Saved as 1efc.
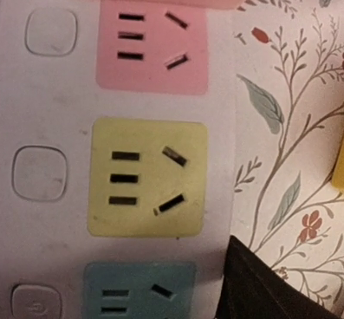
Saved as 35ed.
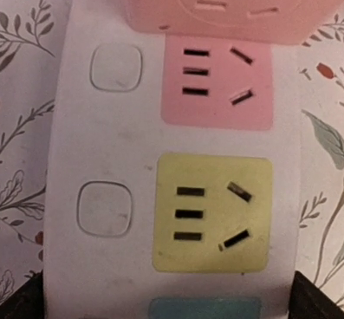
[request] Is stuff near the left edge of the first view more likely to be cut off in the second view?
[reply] no
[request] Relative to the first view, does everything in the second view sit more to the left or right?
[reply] right
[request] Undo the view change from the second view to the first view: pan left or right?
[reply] left
